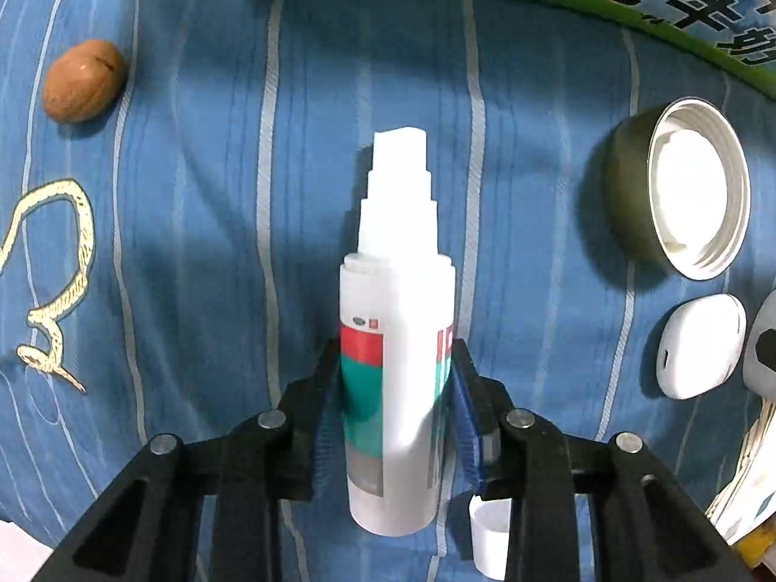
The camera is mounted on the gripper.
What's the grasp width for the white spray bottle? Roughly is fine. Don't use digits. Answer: three centimetres
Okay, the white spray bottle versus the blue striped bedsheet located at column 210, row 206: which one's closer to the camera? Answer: the white spray bottle
